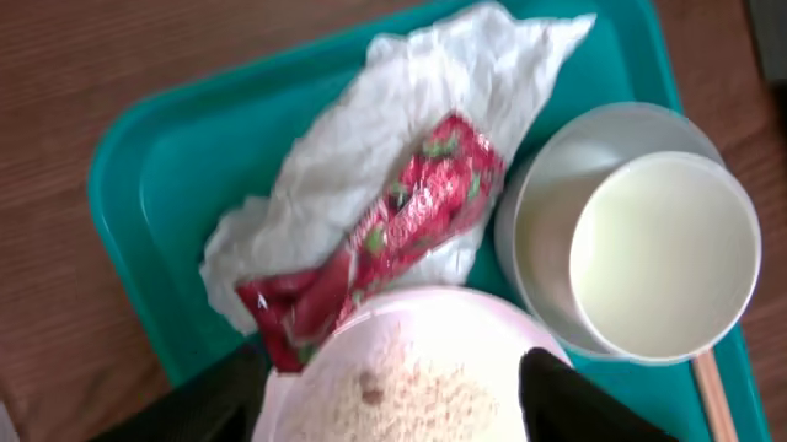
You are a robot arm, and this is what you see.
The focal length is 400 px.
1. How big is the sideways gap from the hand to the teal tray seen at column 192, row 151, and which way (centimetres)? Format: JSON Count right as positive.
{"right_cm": -9.9}
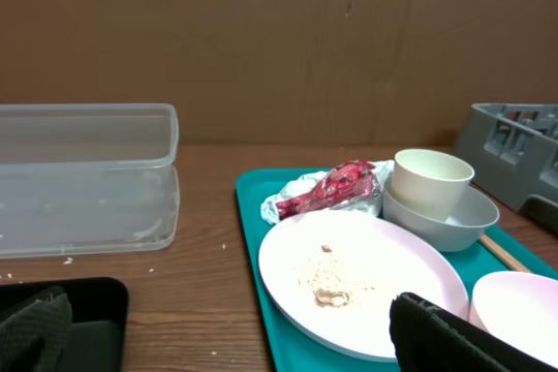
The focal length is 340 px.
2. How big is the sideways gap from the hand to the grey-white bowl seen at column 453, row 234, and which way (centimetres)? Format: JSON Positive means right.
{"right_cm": 23.3}
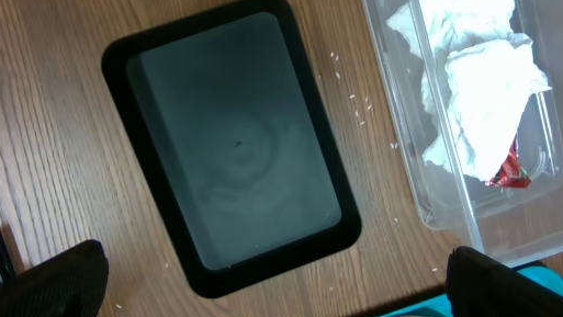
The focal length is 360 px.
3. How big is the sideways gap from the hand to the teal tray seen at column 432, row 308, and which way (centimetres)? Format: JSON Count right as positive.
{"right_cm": 18.7}
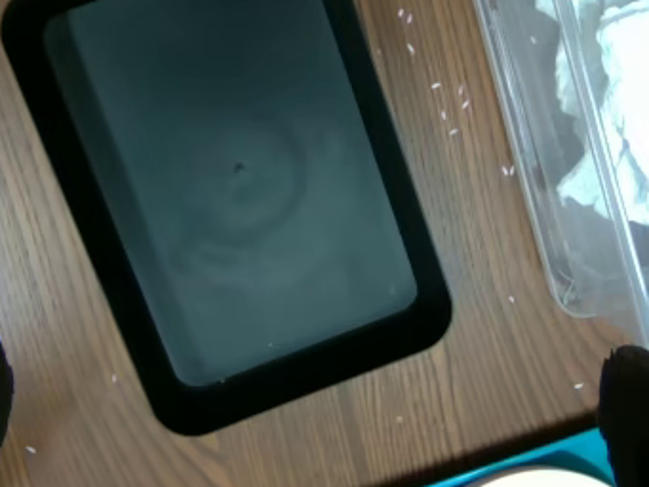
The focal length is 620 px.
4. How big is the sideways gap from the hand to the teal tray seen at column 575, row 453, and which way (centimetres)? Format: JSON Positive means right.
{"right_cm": 18.7}
